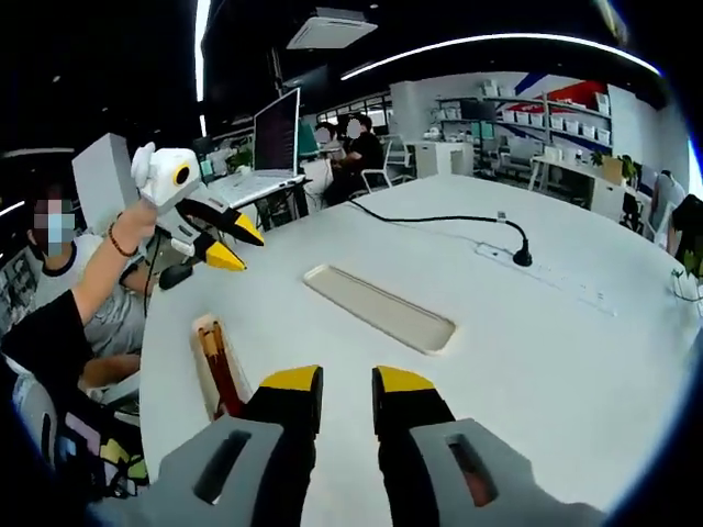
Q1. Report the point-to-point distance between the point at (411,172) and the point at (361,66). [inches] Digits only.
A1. 104.3

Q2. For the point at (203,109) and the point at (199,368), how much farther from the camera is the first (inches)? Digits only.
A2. 106.6

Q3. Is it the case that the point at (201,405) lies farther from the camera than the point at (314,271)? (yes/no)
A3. No

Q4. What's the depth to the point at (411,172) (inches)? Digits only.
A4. 118.3

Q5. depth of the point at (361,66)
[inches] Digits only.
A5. 129.8

